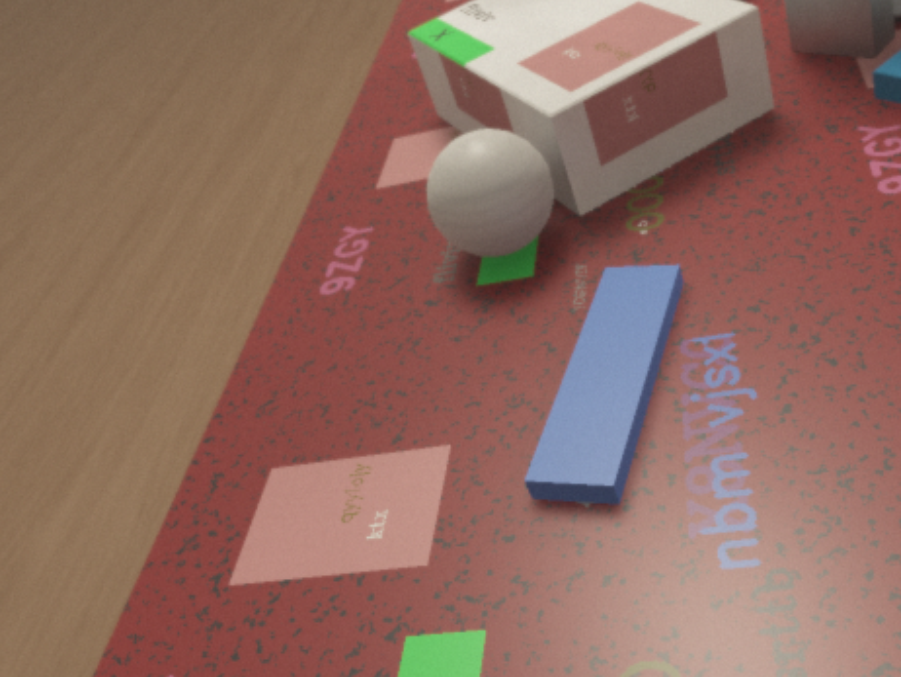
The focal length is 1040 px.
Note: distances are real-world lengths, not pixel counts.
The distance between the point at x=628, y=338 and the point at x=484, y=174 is 7.3cm.
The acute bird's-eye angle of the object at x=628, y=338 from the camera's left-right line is 69°.
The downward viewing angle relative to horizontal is 36°.
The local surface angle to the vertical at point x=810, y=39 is 0°.
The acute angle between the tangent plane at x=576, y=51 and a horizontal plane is 0°.
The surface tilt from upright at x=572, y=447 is 90°.
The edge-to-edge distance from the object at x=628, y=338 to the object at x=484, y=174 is 3.0cm.
